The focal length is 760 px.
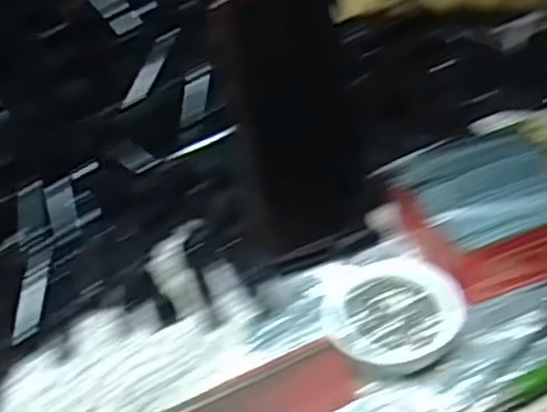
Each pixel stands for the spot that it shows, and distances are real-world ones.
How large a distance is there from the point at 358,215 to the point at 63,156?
21.6 cm

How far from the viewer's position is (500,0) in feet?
2.451

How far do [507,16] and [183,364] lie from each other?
1.626 ft

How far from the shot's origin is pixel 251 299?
497 millimetres

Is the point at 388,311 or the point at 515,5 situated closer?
the point at 388,311

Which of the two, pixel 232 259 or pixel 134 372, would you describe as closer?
pixel 134 372

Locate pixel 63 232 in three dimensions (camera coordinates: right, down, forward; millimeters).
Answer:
(-146, 18, 524)

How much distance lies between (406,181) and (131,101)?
8.73 inches

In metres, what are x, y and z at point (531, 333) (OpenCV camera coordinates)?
(0.155, 0.077, 0.451)

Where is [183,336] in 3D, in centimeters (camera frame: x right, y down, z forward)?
(-5.8, 8.3, 48.0)

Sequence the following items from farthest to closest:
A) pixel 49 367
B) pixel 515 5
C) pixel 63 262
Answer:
pixel 515 5
pixel 63 262
pixel 49 367

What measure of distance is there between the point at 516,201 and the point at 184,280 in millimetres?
224

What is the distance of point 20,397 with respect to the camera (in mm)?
452

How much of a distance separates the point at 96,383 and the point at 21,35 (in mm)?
283

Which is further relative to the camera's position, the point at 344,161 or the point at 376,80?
the point at 376,80

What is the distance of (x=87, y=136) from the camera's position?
1.822ft

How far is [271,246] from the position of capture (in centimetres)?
52.6

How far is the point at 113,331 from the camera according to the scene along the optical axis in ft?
1.600

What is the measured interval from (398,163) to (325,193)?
0.056 metres

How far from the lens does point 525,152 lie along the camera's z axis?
530 millimetres

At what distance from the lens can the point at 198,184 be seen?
533 millimetres

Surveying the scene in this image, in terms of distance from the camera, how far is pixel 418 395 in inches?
16.97

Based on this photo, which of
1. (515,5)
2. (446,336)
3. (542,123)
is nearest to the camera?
(446,336)
